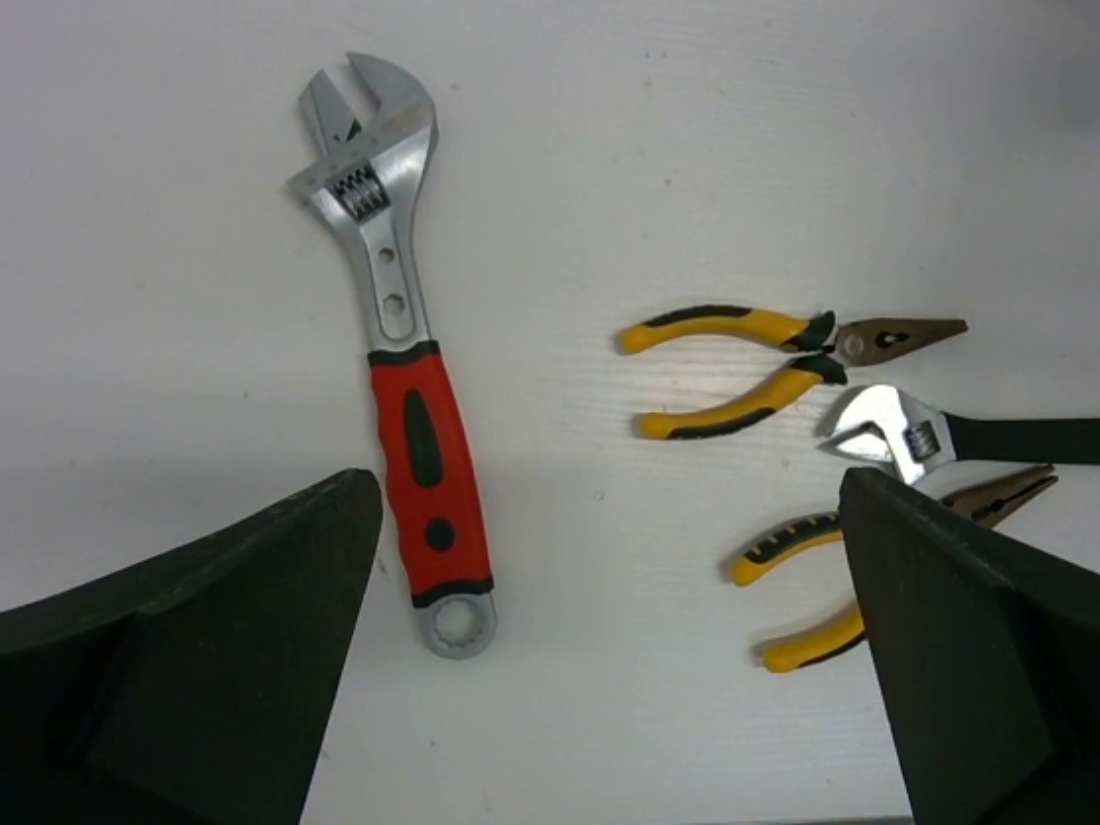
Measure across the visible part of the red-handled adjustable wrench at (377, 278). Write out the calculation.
Actual size: about 22.9 cm
Opposite edges: (350, 54), (418, 606)
Apparent size = sqrt((418 - 350)^2 + (606 - 54)^2) = 556 px
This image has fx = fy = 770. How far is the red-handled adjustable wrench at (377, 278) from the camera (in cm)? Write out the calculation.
Distance = focal length * actual size / apparent size = 770 * 22.9 / 556 = 31.7 cm
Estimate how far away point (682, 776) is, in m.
0.34
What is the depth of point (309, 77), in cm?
32.4
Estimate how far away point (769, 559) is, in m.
0.34
